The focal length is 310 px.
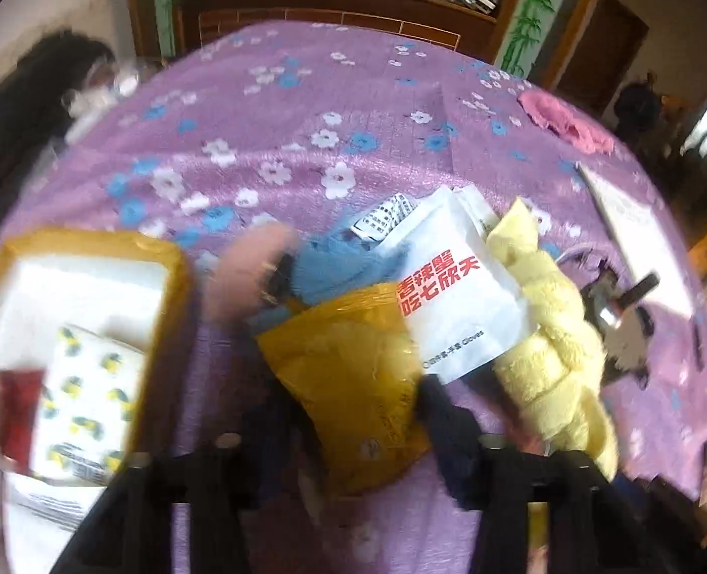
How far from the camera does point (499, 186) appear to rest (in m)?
0.23

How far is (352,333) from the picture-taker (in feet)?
0.35

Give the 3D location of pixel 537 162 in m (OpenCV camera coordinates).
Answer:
(0.199, -0.137, 0.274)

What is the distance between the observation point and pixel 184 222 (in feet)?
0.56

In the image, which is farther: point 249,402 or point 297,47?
point 297,47

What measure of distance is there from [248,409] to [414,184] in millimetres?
172

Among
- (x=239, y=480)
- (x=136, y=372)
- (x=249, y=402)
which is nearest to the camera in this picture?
(x=239, y=480)

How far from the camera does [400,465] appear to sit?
0.10 meters

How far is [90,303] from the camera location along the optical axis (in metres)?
0.13

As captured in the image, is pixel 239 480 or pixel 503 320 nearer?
pixel 239 480

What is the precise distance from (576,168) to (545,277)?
0.30 meters

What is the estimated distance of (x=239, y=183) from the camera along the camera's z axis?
18.1cm

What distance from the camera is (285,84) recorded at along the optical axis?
0.28 metres

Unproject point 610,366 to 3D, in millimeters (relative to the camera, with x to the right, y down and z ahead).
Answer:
(127, 38, 111)

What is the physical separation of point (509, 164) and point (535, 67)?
1.13 m

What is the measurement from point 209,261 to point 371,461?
13.2cm

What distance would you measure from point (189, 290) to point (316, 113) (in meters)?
0.21

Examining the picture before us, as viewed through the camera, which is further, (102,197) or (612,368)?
(102,197)

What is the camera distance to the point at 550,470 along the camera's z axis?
0.199 ft

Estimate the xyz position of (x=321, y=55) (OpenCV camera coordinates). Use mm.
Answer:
(-46, -328, 347)

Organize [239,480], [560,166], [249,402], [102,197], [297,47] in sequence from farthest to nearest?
[297,47], [560,166], [102,197], [249,402], [239,480]

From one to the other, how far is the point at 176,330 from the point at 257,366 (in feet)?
0.14

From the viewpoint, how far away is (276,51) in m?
0.34
